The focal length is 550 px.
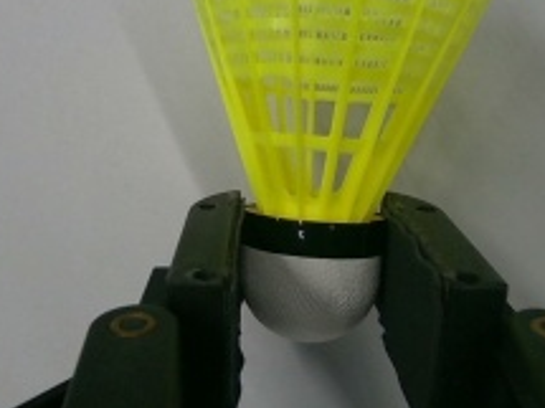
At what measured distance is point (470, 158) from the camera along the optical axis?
0.13 metres

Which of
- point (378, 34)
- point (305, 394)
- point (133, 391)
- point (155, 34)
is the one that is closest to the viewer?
point (133, 391)

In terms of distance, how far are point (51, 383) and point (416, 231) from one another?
0.318 ft

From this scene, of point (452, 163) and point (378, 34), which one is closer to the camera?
point (378, 34)

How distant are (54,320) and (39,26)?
0.08 metres

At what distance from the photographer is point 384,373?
0.12 metres

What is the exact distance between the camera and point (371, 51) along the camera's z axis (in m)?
0.08

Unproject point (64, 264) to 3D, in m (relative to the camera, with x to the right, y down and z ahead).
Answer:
(-0.052, 0.015, 0.136)

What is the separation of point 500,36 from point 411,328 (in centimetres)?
8.5

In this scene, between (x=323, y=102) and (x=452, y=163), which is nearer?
(x=323, y=102)

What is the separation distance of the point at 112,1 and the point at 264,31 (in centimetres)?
8.6

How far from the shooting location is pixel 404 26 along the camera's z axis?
78mm

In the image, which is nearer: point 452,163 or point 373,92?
point 373,92

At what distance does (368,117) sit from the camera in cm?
8.3

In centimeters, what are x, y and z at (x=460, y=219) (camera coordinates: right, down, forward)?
(4.2, 0.3, 12.6)

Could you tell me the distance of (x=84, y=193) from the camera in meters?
0.14

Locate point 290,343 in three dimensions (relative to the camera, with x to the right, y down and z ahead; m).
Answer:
(0.004, 0.032, 0.126)

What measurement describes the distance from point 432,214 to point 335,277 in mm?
19

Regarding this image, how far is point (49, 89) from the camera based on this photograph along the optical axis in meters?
0.15

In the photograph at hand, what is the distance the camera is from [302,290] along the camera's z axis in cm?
8.8

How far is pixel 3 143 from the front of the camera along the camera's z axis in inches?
5.69

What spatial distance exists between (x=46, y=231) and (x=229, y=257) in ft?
0.26

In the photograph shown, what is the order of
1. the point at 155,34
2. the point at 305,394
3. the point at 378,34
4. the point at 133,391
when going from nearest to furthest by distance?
1. the point at 133,391
2. the point at 378,34
3. the point at 305,394
4. the point at 155,34
